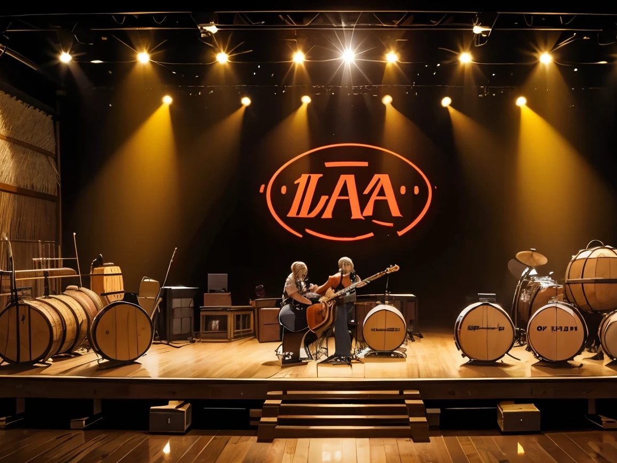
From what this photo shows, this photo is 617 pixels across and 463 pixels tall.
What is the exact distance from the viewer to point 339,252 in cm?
988

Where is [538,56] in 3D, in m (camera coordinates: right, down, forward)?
(3.77, -2.88, 9.23)

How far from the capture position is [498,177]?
9.81 m

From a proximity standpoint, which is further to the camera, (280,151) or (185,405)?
(280,151)

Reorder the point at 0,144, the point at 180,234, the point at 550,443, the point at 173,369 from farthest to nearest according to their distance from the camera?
1. the point at 180,234
2. the point at 0,144
3. the point at 173,369
4. the point at 550,443

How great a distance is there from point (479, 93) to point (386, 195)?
240cm

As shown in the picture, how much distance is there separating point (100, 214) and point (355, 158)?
15.1 ft

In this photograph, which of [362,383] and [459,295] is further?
[459,295]

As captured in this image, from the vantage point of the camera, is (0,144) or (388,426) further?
(0,144)

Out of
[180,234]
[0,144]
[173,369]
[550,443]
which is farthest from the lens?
[180,234]

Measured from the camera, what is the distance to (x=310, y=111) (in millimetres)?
9953

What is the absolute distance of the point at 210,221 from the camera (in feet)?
32.4

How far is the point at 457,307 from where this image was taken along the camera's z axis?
32.4 ft

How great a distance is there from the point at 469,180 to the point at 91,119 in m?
6.76

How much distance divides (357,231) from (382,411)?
180 inches

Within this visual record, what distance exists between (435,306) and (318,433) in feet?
16.1

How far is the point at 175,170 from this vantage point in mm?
9881

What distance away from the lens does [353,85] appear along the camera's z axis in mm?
9860

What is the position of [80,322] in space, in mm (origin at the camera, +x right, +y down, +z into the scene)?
(-3016, 1202, 7423)

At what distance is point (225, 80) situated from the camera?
32.2 ft

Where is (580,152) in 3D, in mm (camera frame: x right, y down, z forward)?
(4688, -1360, 9661)

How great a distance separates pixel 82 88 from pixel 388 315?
667 cm

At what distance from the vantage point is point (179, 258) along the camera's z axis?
9.80 meters
